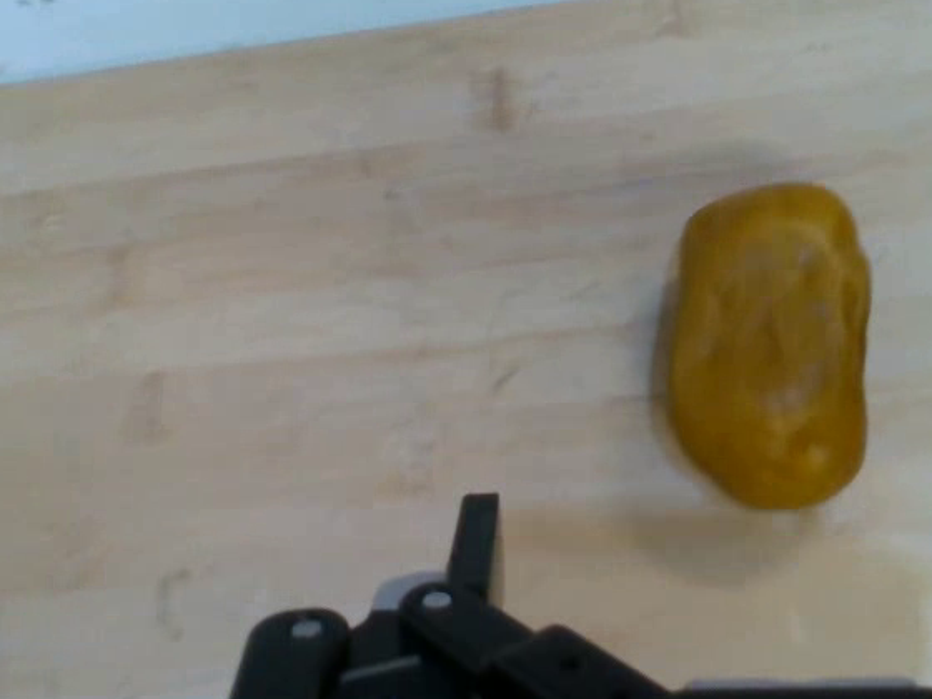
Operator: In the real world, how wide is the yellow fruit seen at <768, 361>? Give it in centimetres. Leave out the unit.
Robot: 5.5
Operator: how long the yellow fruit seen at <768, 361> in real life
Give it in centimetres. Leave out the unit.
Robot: 9.4
